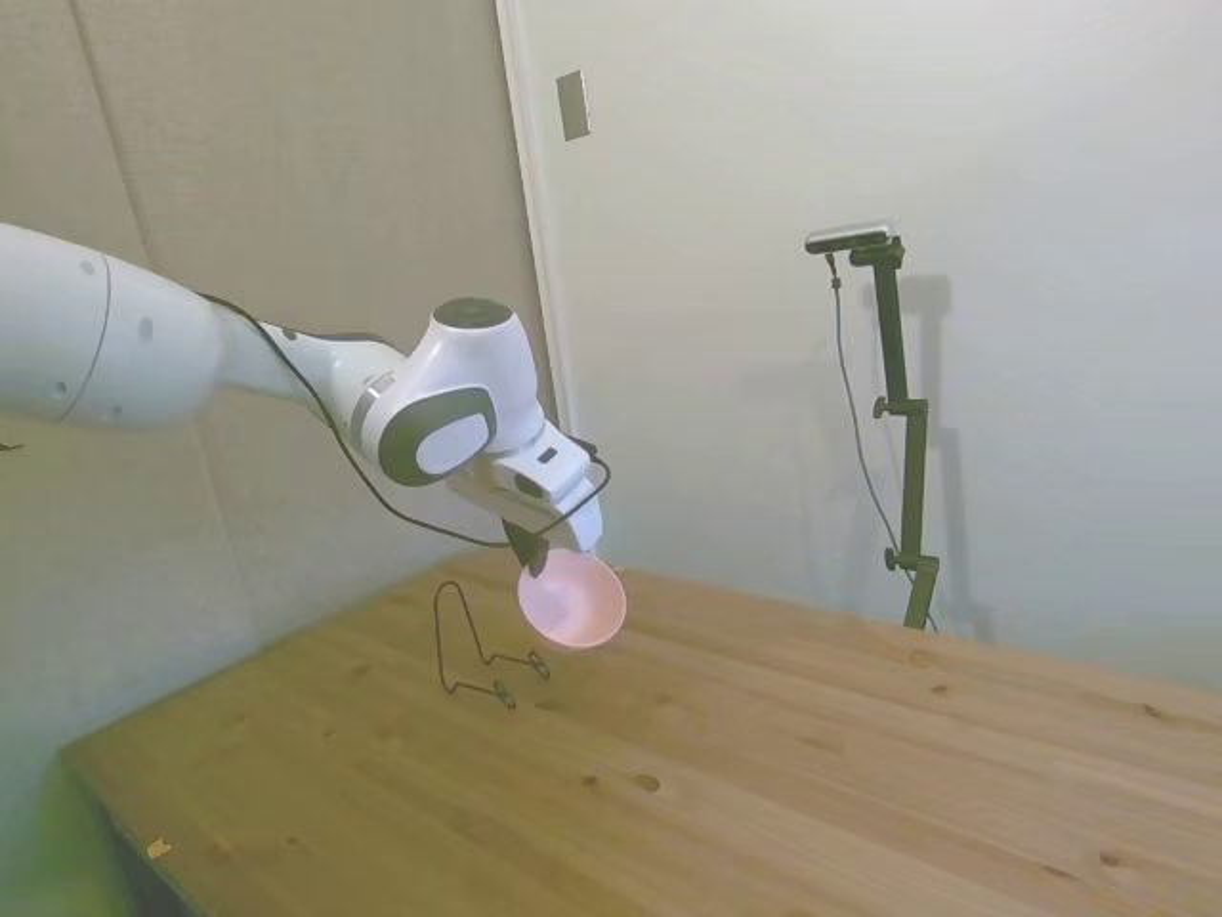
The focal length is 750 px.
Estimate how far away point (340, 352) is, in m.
0.67
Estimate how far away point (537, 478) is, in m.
0.71
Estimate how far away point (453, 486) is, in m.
0.84
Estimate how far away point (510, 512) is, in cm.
80.0
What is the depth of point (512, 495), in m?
0.78
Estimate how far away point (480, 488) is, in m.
0.81
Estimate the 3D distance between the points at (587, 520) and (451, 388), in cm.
20.0
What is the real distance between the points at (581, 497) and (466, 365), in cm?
18.0
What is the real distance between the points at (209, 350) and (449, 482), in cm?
37.8
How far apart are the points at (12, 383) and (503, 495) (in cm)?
44.1
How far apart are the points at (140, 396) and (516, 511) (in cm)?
39.5
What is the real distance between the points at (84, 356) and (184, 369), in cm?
5.3
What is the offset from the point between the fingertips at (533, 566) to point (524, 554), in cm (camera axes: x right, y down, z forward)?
-0.8, -1.7, -2.7
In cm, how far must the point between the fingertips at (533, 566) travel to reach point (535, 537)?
6.8
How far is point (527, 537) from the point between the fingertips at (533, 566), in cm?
7.0
